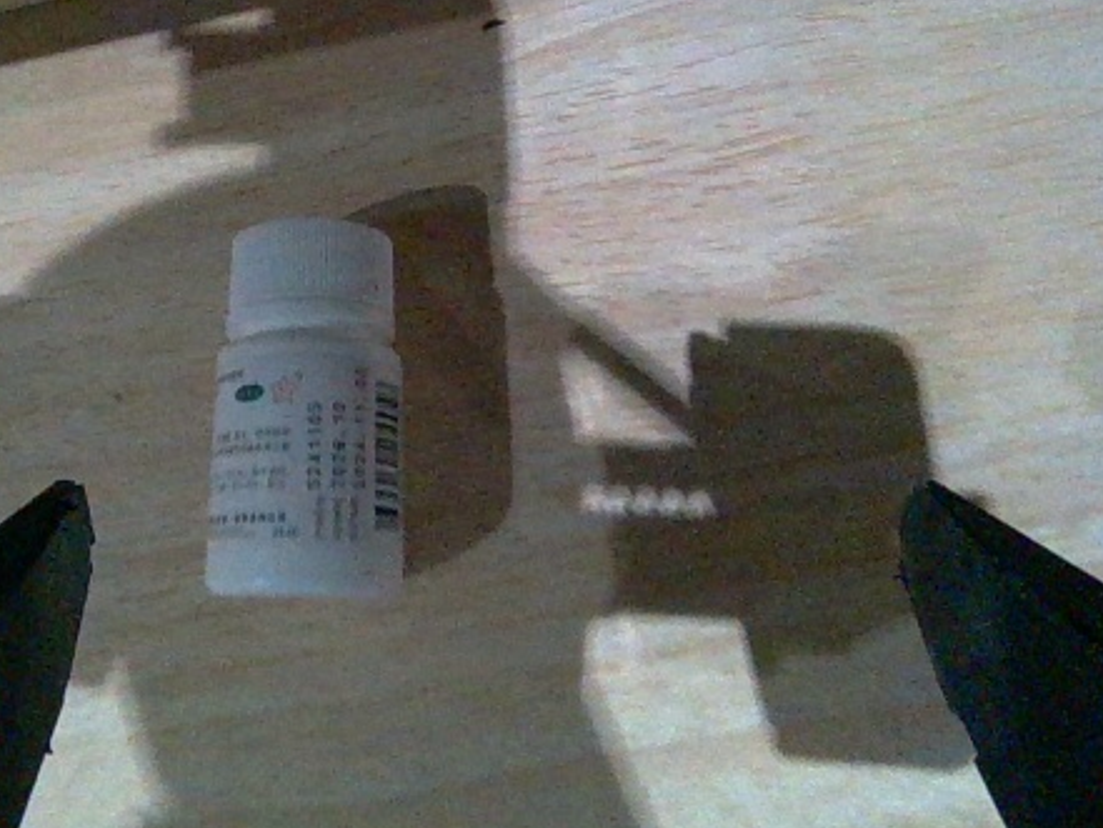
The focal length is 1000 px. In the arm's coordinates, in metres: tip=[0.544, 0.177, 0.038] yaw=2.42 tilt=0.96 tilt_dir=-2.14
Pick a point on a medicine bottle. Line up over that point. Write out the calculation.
Medicine bottle: pixel (303, 509)
Where the gripper would land: (542, 605)
Error right in the picture ≈ -0.031 m
Error up in the picture ≈ 0.010 m
Picture right, in the arm's axes = (cos(yaw), sin(yaw)) = (cos(2.42), sin(2.42)) = (-0.751, 0.661)
Picture up, in the arm's axes = (-sin(yaw), cos(yaw)) = (-0.661, -0.751)
Move = error right × picture right + error up × picture up = -0.031 × (-0.751, 0.661) + 0.010 × (-0.661, -0.751) = (0.017, -0.028) m
New position = tip + move = (0.544, 0.177) + (0.017, -0.028) = (0.561, 0.149) m
Distance to move = √(0.017² + (-0.028)²) = 0.033 m
Lined up before the move (within 0.02 m)? 0.033 ≥ 0.02, so no
